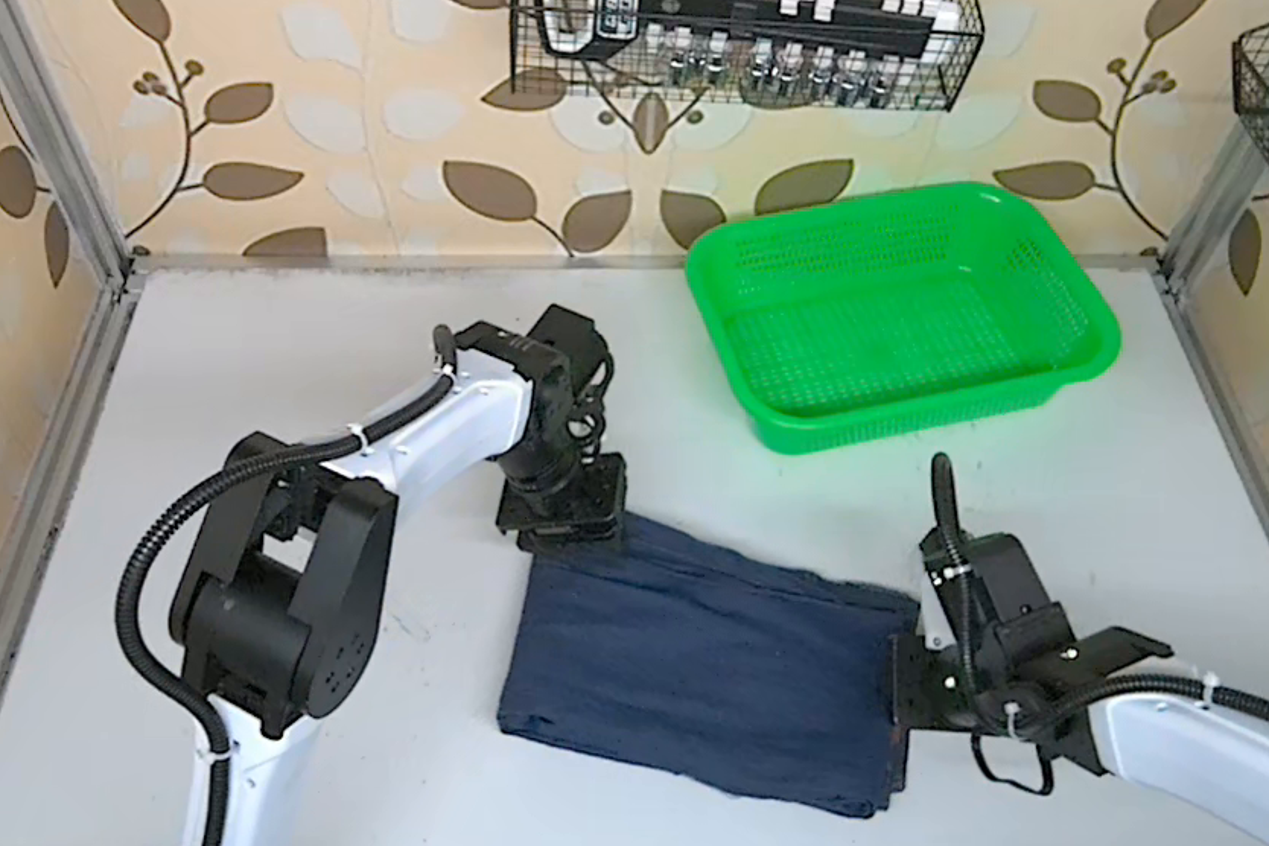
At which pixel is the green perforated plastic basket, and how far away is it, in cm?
(843, 320), 117.4 cm
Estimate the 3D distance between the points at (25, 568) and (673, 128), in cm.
75.0
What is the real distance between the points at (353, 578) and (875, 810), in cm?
48.0
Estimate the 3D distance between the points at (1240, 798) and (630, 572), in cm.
49.1
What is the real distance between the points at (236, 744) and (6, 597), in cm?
56.2
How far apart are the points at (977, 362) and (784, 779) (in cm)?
50.1
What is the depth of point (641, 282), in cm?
122.2
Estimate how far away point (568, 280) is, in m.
1.225
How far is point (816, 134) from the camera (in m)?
1.145
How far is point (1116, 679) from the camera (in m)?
0.627
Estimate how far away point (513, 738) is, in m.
0.883
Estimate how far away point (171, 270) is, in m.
1.243
